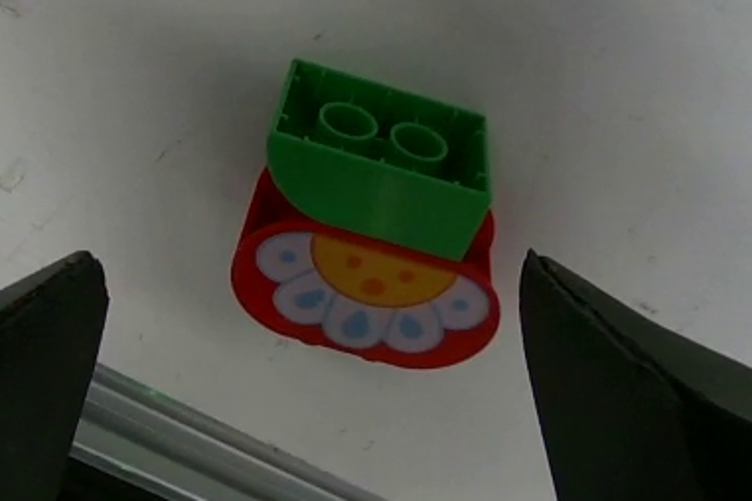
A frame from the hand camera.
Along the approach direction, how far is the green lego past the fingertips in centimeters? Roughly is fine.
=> 2
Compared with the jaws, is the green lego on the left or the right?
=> right
